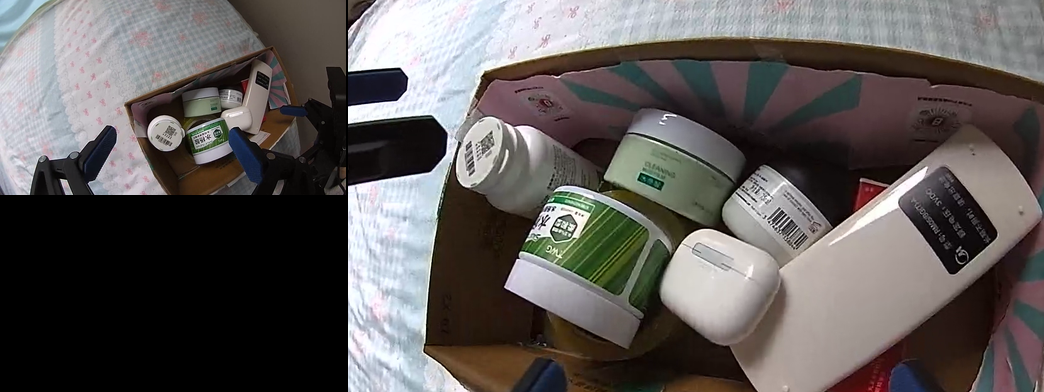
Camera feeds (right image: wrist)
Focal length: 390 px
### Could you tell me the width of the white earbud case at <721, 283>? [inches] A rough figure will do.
2in

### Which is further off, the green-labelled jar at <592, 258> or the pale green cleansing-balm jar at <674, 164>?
The pale green cleansing-balm jar

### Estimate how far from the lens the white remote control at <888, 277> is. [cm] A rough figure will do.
15cm

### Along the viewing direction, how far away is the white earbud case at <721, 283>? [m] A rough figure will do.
0.16m

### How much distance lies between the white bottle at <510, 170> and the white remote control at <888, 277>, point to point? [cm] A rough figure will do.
18cm

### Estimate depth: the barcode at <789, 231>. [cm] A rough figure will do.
17cm

